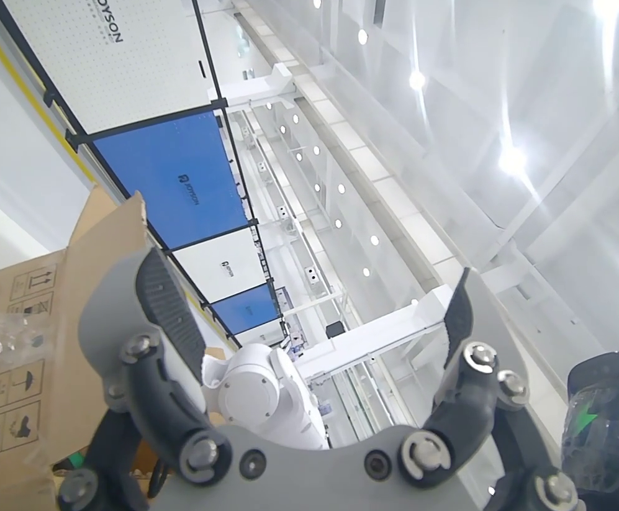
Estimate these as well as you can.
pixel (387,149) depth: 19.7 ft
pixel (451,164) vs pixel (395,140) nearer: Pixel (451,164)
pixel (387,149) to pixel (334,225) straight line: 8.9 ft
